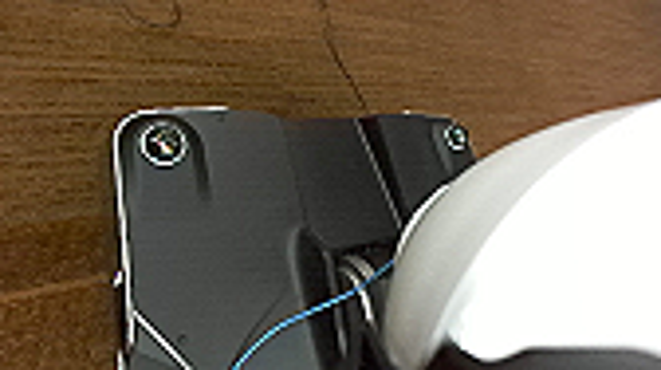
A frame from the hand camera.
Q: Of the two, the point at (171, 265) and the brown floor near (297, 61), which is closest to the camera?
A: the point at (171, 265)
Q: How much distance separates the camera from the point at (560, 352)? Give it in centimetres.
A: 10.2 centimetres
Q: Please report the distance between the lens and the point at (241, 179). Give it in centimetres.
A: 48.4 centimetres
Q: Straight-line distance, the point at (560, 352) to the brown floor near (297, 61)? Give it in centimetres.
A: 74.4 centimetres
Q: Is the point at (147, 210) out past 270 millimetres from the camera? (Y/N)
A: Y
